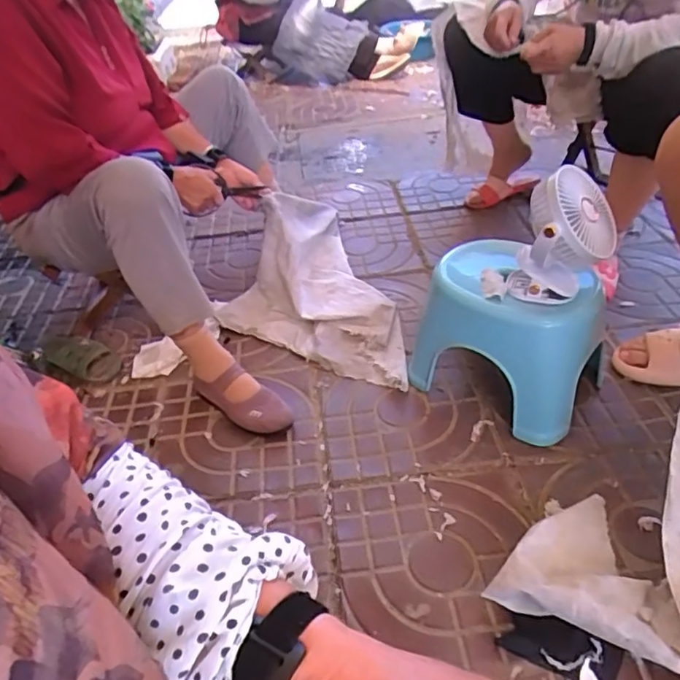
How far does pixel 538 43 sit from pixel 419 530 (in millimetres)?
1022

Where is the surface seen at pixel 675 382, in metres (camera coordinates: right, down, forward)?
(0.623, 0.079, 1.051)

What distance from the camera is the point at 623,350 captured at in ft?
3.666

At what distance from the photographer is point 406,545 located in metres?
0.863

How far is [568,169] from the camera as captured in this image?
837 mm

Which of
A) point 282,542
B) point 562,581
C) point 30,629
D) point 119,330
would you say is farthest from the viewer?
point 119,330

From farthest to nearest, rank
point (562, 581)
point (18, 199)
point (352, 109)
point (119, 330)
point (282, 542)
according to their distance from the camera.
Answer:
point (352, 109), point (119, 330), point (18, 199), point (562, 581), point (282, 542)

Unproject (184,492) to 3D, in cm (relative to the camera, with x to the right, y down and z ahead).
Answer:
(-9.4, 9.2, 34.1)

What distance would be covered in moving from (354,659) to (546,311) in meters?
0.747

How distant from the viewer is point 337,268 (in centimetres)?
144.0

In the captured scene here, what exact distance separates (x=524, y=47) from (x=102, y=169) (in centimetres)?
90.2

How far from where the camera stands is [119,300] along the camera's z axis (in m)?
1.448

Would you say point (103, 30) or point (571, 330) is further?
point (103, 30)

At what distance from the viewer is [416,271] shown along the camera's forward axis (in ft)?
4.790

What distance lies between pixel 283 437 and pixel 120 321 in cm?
58.3

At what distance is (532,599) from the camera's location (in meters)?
0.715

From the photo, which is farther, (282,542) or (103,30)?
(103,30)

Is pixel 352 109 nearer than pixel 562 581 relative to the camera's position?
No

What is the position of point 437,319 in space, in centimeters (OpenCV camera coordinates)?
(17.8, -3.8, 103.4)

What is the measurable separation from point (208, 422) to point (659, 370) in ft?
2.838

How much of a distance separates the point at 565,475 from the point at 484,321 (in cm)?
29.1

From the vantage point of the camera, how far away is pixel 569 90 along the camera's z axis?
140.9 centimetres

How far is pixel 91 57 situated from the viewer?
1.045 meters
